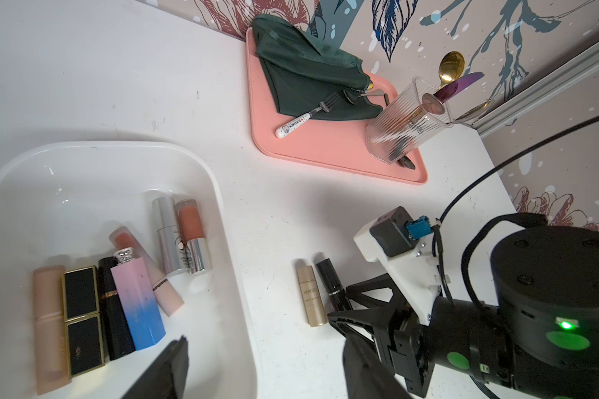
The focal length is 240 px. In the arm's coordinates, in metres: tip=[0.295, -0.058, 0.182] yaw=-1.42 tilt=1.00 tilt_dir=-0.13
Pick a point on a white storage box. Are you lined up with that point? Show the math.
White storage box: pixel (67, 208)
Spot straight below the gripper: (196, 345)
Offset right in the image ≈ -0.135 m
Offset up in the image ≈ 0.110 m
Image right, in the arm's axes = (cos(yaw), sin(yaw)) = (cos(-1.42), sin(-1.42)) = (0.150, -0.989)
Image up, in the arm's axes = (-sin(yaw), cos(yaw)) = (0.989, 0.150)
Move = offset right · image right + offset up · image up = -0.135 · (0.150, -0.989) + 0.110 · (0.989, 0.150) = (0.089, 0.150) m
Target = tip + move = (0.295, -0.058) + (0.089, 0.150) = (0.384, 0.092) m
Distance to move = √(0.089² + 0.150²) = 0.174 m
Lined up (within 0.02 m)? 0.174 ≥ 0.02, so no
